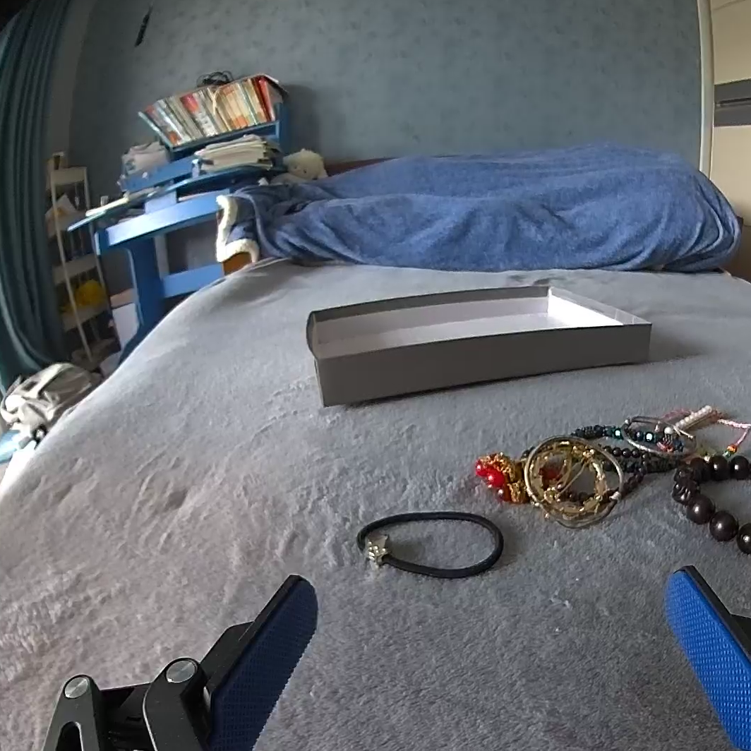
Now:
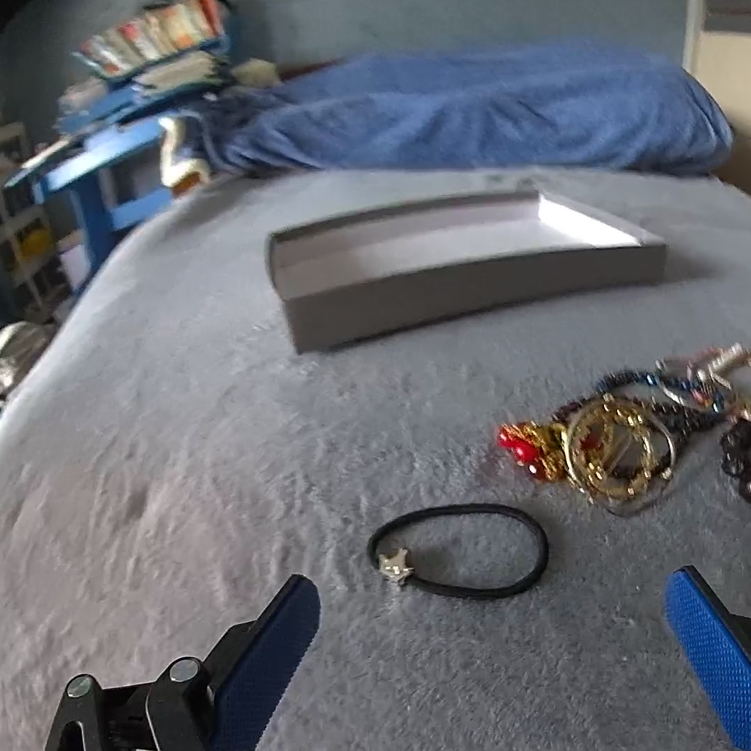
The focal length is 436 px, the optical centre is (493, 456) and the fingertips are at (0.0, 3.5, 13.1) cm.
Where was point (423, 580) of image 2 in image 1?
[397, 559]
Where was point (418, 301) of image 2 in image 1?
[429, 369]
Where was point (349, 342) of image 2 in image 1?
[368, 401]
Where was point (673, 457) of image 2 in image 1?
[622, 484]
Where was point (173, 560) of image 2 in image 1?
[201, 537]
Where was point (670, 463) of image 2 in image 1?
[619, 488]
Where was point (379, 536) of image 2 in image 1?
[368, 529]
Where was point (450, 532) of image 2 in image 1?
[426, 531]
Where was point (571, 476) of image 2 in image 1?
[531, 496]
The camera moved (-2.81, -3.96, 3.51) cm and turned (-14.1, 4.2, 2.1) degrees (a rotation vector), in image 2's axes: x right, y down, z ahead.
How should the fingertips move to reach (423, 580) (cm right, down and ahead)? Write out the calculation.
In image 1: (397, 559)
Lens distortion: small
Corrected for the turn = (397, 559) rotated by (14.1, -4.2, -2.1) degrees = (368, 455)
Disparity in y = 455 - 580 = -125 px
Pixels from centre = 455 - 456 = -1 px
Depth = (focal length * move down - pixels from centre * move ahead) / disparity = (436 * (-3.96) - (-1) * 3.51) / (-125) = (-1726.56 - (-3.51)) / (-125) = -1723.05 / (-125) = 13.8 cm
Right of the camera: about -2.3 cm
Down from the camera: about 4.1 cm
Offset = (right, down, depth) - fingertips = (-2.3, 4.1, 13.8) - (0.0, 3.5, 13.1) = (-2.3, 0.6, 0.7) cm
Would the fingertips close on that exact spot? maybe
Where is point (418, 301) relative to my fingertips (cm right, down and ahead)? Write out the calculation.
In image 1: (429, 369)
Lens distortion: too large to triangulate
Estimated depth: about 23.9 cm
Right of the camera: about -4.4 cm
Down from the camera: about -9.0 cm
Offset = (right, down, depth) - fingertips = (-4.4, -9.0, 23.9) - (0.0, 3.5, 13.1) = (-4.4, -12.5, 10.8) cm
Would the fingertips close on that exact spot? no
